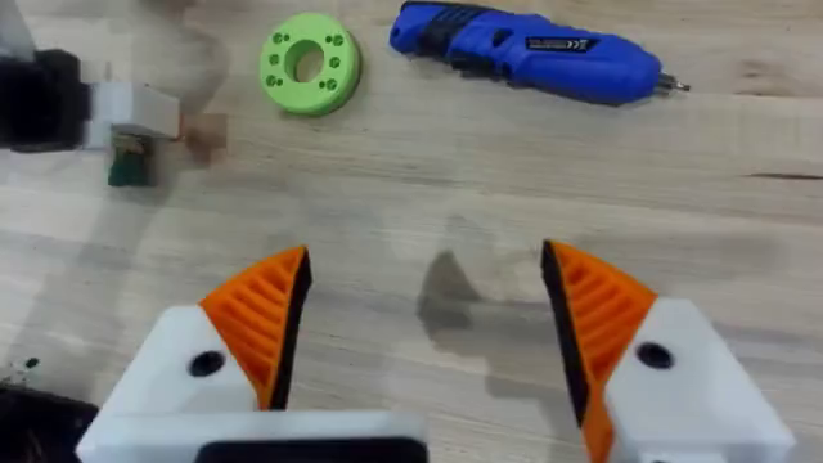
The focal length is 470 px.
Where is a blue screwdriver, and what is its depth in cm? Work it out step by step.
Location: (584, 64)
Opposite edges: (394, 21), (689, 86)
Size in pixels = sqrt((689 - 394)^2 + (86 - 21)^2) = 302 px
Actual size: about 23.3 cm
Depth = focal length * actual size / size in pixels = 470 * 23.3 / 302 = 36.3 cm
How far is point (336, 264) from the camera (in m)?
0.409
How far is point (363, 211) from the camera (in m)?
0.407
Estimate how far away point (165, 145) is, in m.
0.454
